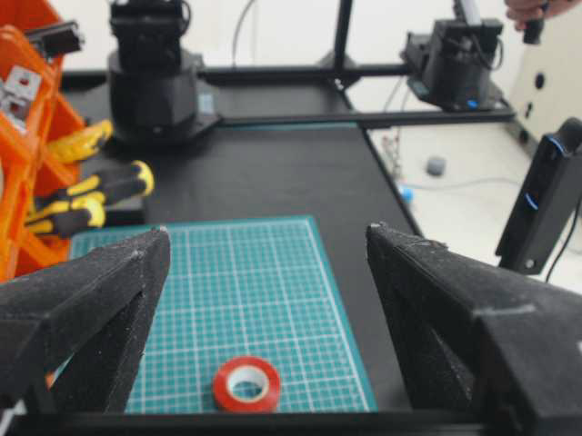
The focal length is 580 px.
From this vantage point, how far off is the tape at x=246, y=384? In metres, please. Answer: 0.532 m.
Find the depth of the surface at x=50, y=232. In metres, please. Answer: Somewhere near 0.431 m.
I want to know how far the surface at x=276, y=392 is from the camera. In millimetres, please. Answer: About 509 mm from the camera.
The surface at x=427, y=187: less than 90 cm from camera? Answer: No.
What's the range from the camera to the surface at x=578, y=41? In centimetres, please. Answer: I'd say 203.5 cm.
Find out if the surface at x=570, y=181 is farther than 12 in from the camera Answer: Yes.
